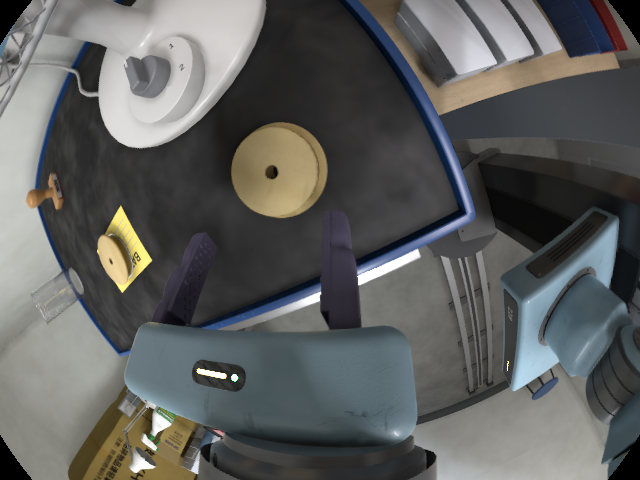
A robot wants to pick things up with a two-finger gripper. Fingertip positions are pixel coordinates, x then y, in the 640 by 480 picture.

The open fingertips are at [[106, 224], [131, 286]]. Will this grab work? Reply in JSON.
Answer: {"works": true}

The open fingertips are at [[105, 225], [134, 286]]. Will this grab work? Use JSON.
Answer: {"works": true}

